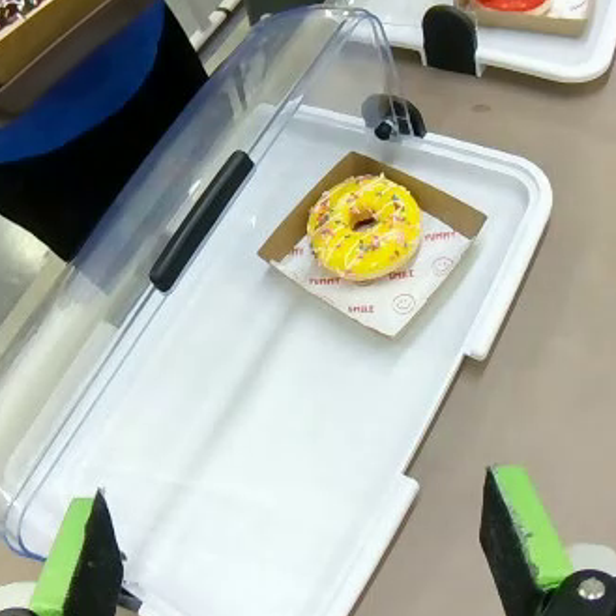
From the image, the width of the yellow donut at (362, 225) is estimated at 9.0 cm.
The yellow donut at (362, 225) lies at roughly 54.8 cm from the camera.
The distance between the lens and the cardboard box at (0, 57) is 44.7 cm.
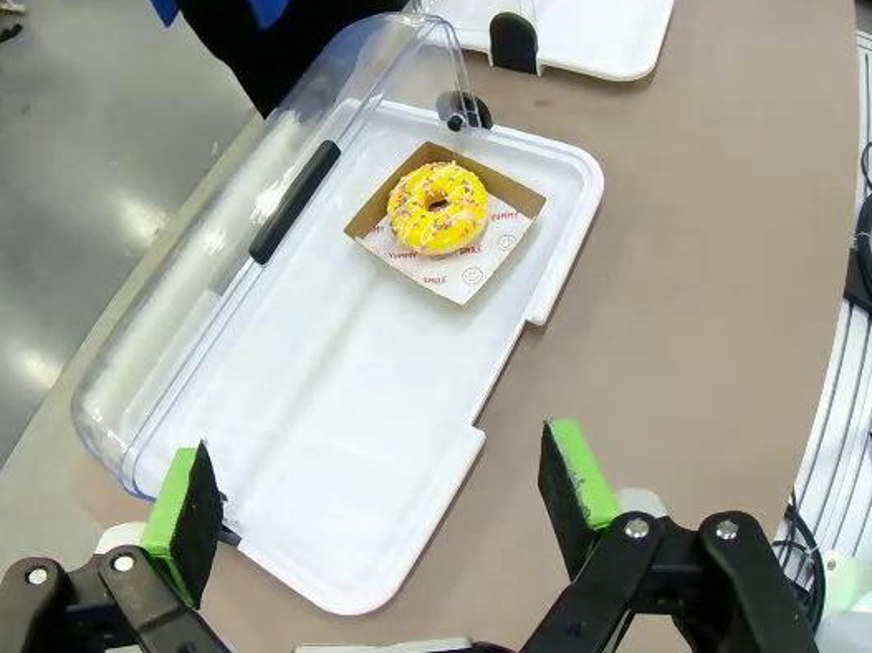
The yellow donut at (439, 205) lies at roughly 54.9 cm from the camera.
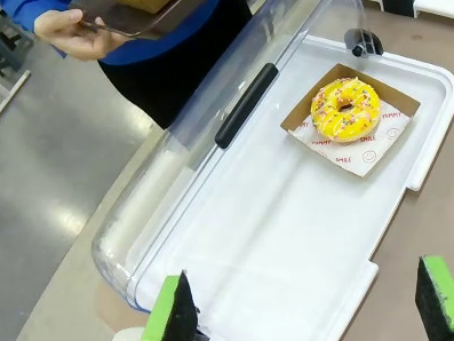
The yellow donut at (347, 108) lies at roughly 54.7 cm from the camera.
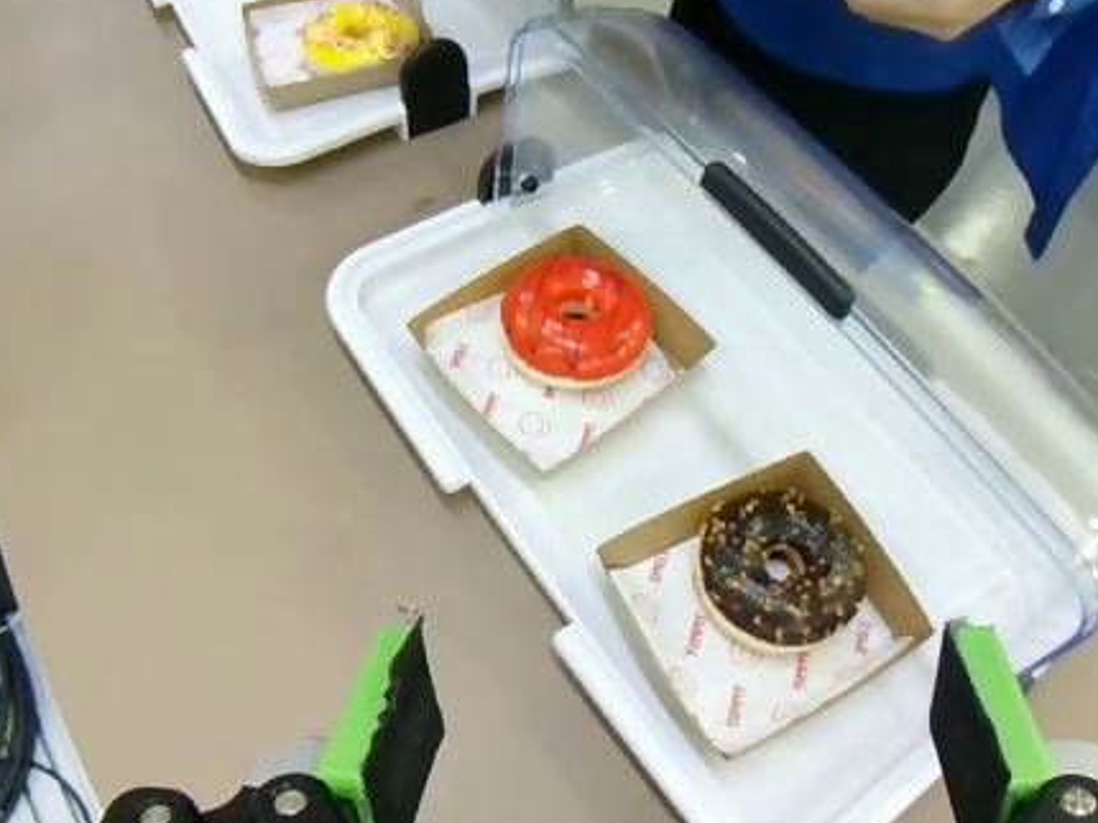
The chocolate donut at (762, 530) lies at roughly 49.5 cm from the camera.
